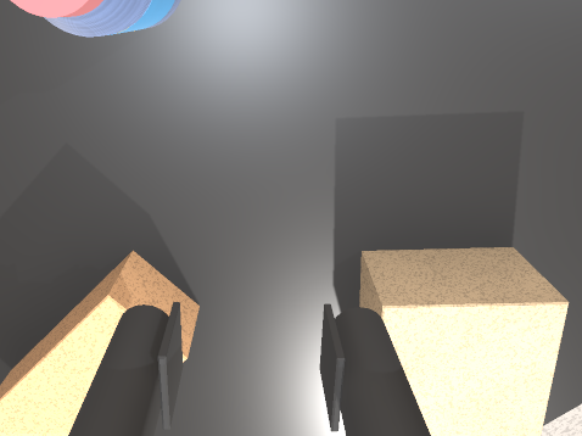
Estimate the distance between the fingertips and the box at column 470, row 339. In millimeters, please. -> ~153 millimeters
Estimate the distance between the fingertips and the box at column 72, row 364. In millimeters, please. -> ~169 millimeters
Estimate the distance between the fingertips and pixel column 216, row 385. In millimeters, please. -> ~214 millimeters
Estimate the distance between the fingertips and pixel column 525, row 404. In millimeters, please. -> ~192 millimeters
